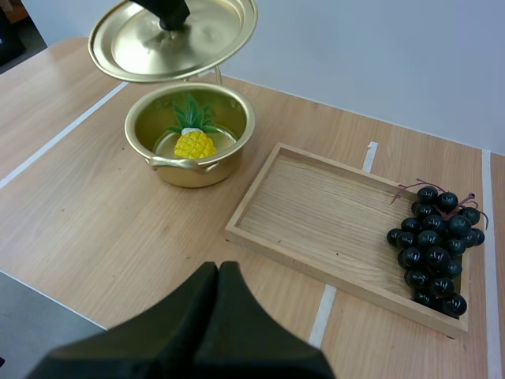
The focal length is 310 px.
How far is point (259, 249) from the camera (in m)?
0.350
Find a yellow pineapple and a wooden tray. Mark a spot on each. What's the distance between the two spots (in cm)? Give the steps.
Yellow pineapple: at (193, 145), depth ≈ 38.9 cm
Wooden tray: at (314, 213), depth ≈ 38.4 cm
Difference in the image plane ≈ 17.5 cm
Depth difference = 38.9 - 38.4 = 0.5 cm
Total distance = sqrt(difference in the image plane^2 + depth difference^2) = sqrt(17.5^2 + 0.5^2) = 17.5 cm
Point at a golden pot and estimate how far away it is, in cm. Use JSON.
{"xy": [150, 118], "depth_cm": 42.6}
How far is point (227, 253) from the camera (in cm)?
35.7
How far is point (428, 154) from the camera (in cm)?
46.6
